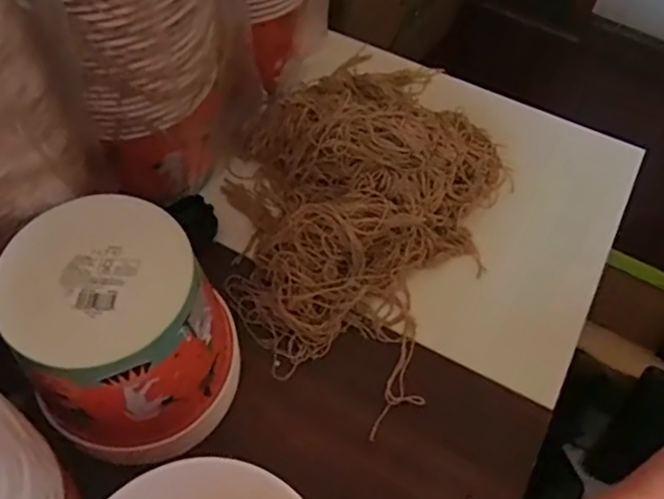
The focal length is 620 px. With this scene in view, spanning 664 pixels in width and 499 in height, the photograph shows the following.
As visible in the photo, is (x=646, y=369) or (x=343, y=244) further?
(x=646, y=369)

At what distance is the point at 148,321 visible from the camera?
39.5 centimetres

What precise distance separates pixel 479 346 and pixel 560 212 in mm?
206

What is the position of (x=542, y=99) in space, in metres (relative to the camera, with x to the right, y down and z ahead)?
(0.792, -0.565, 2.351)

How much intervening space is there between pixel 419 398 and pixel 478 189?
0.222 meters

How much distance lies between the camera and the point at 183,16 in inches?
18.12

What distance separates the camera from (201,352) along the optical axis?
0.444 m

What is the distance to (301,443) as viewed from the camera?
51.6 cm

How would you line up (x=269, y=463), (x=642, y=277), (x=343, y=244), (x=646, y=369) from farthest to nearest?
(x=642, y=277) > (x=646, y=369) > (x=343, y=244) > (x=269, y=463)

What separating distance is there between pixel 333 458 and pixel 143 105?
1.073 ft

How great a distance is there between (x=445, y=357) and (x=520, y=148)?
259 mm

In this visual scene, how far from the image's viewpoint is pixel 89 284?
407 millimetres

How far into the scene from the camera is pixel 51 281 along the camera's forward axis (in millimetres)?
407

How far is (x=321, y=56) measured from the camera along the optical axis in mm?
741

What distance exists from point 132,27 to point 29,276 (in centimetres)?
18.6

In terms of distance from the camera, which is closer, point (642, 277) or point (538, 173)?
point (538, 173)

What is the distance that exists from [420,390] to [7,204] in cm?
36.3

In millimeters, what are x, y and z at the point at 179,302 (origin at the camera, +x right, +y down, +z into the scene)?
(-100, 34, 402)

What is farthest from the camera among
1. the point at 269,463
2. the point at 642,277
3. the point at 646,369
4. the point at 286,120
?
the point at 642,277

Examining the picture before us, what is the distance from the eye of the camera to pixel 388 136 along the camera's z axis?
0.597 metres

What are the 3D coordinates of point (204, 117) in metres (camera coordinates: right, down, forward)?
(-0.118, -0.122, 0.569)

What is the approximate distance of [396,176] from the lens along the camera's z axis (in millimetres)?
606

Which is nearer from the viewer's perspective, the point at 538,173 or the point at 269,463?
the point at 269,463
